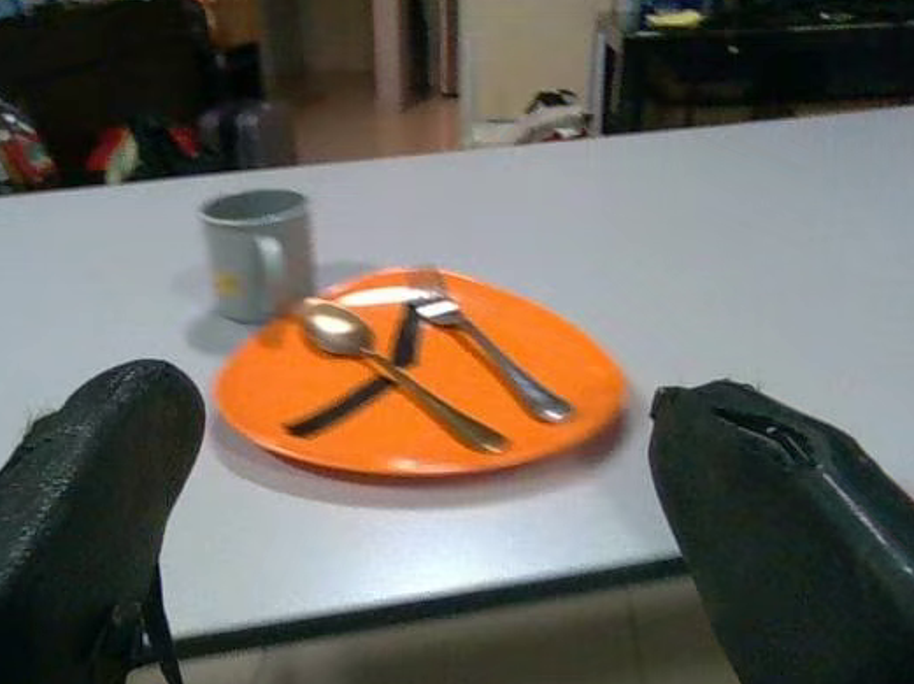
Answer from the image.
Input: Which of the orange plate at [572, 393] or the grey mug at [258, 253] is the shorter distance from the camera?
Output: The orange plate.
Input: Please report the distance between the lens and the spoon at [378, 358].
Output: 421mm.
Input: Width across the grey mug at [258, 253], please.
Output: 68mm.
